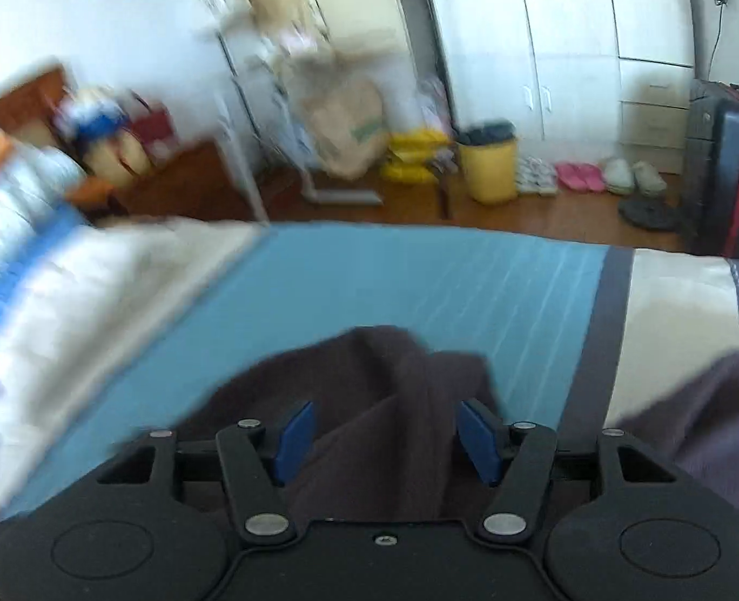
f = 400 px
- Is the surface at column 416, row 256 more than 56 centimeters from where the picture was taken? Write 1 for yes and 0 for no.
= 0
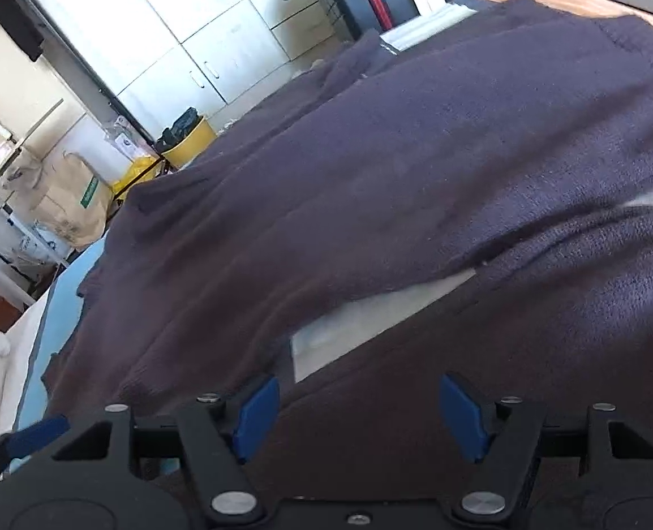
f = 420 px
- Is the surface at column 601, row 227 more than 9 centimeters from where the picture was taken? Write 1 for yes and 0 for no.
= 1
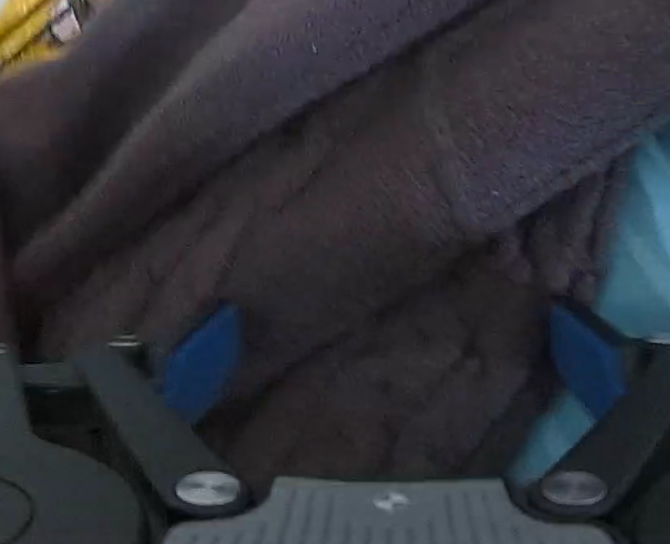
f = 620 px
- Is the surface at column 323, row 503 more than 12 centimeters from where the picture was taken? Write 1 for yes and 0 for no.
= 0
